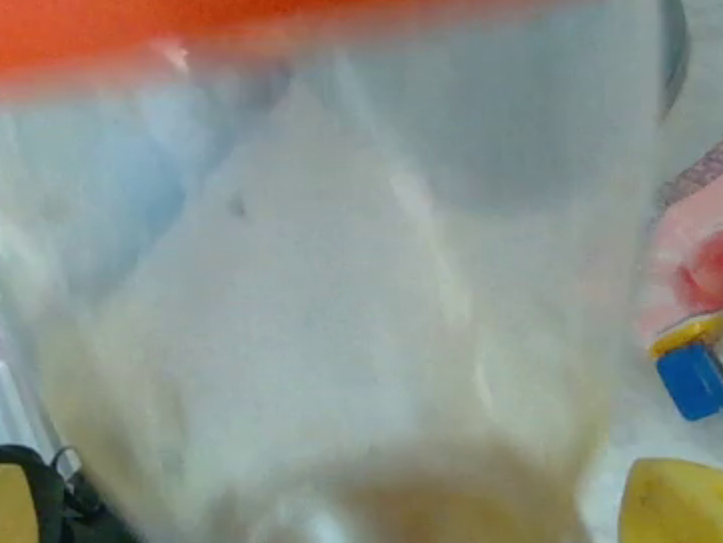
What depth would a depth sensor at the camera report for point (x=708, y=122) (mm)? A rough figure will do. 454
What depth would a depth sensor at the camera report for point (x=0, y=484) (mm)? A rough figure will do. 85
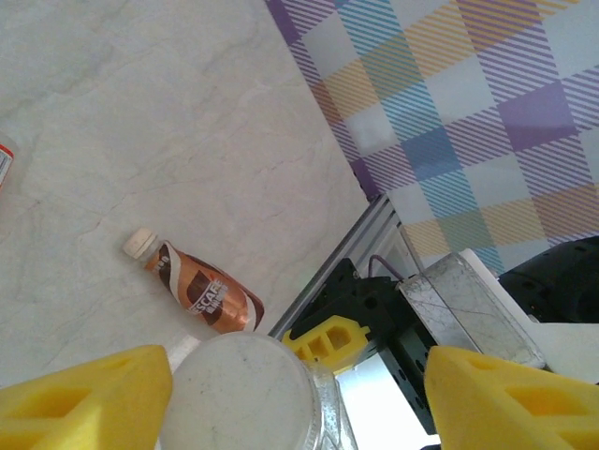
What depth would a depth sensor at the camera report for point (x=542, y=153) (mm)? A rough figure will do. 592
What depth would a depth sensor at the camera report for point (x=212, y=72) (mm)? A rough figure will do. 514
